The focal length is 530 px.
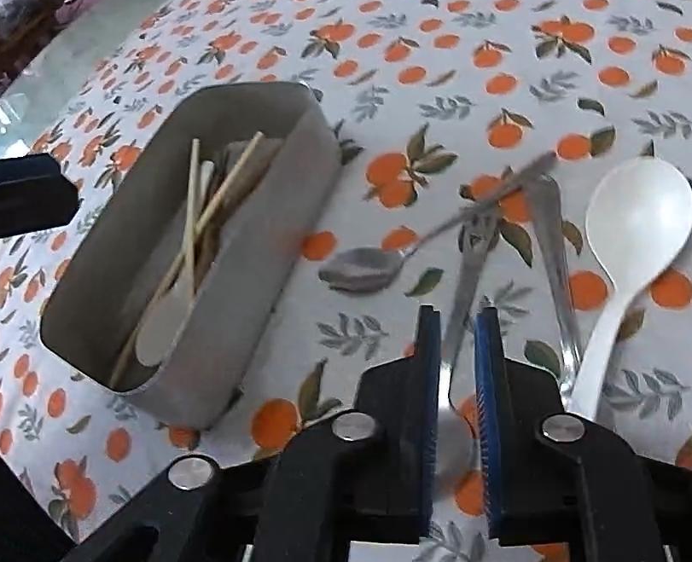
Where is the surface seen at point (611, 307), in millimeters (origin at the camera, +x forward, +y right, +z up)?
(199, 109, -14)

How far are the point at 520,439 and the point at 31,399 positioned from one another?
0.368 meters

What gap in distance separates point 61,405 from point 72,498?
0.219 feet

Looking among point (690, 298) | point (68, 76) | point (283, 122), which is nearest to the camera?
point (690, 298)

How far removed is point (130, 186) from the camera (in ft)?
1.073

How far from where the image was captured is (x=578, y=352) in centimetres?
21.4

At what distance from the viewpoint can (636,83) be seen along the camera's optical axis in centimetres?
27.8

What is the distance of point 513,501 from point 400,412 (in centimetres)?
2.6

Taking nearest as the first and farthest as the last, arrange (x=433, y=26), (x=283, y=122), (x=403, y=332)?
(x=403, y=332), (x=283, y=122), (x=433, y=26)

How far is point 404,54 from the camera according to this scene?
1.237 ft

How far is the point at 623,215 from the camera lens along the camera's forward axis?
222 millimetres

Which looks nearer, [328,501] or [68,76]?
[328,501]

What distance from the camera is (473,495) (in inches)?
7.91

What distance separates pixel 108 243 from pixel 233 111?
129 millimetres

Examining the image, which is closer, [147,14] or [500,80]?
[500,80]

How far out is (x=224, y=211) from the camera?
0.339 metres

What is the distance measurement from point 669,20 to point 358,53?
0.250 meters

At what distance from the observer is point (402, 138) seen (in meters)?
0.325

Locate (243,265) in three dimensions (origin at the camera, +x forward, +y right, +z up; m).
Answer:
(0.264, -0.052, 0.007)

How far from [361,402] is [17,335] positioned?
15.59 inches

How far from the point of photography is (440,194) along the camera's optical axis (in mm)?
289

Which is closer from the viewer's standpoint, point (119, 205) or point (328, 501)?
point (328, 501)

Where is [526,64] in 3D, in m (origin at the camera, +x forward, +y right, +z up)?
(0.322, 0.121, 0.148)
